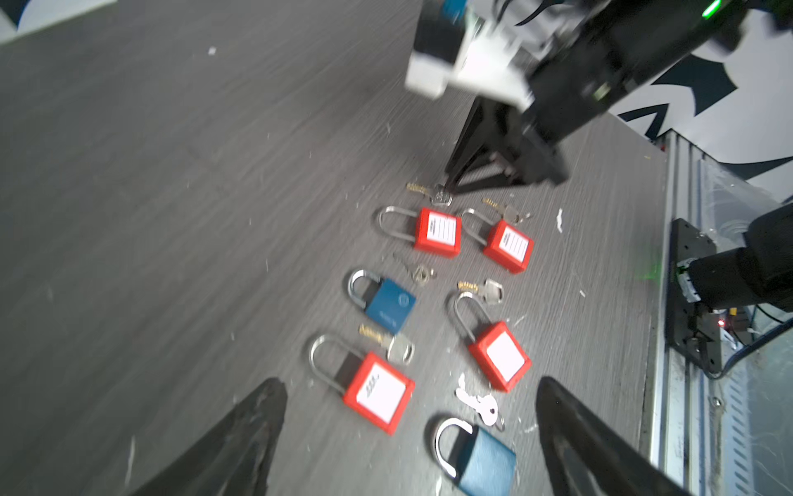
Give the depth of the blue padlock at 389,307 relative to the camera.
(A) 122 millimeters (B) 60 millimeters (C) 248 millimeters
(C)
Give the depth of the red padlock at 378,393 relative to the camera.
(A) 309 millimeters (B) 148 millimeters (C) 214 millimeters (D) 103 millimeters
(C)
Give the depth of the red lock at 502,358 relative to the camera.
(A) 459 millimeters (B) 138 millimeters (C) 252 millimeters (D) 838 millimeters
(C)
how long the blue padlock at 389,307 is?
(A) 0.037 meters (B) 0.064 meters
(B)
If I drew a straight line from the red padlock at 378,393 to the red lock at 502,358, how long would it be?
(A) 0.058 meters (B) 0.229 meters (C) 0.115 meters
(C)
